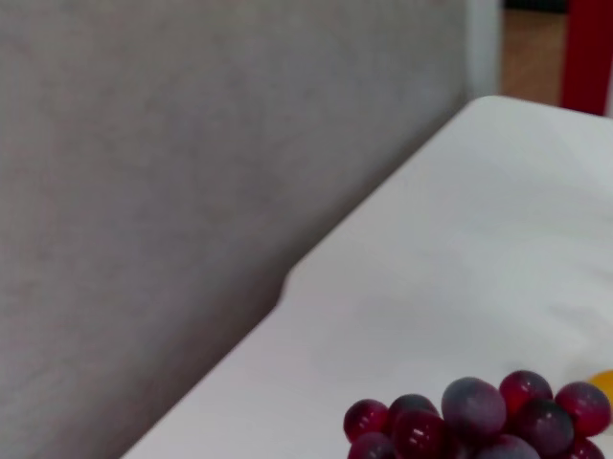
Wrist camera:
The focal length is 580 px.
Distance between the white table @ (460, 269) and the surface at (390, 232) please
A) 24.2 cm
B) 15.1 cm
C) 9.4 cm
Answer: C
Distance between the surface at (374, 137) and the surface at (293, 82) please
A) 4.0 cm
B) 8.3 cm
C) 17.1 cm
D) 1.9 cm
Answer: C
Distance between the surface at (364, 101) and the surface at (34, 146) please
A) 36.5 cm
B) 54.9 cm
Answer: A
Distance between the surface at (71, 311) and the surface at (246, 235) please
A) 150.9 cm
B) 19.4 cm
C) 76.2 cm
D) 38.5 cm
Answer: B
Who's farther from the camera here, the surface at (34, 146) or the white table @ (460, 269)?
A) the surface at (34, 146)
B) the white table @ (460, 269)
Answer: B
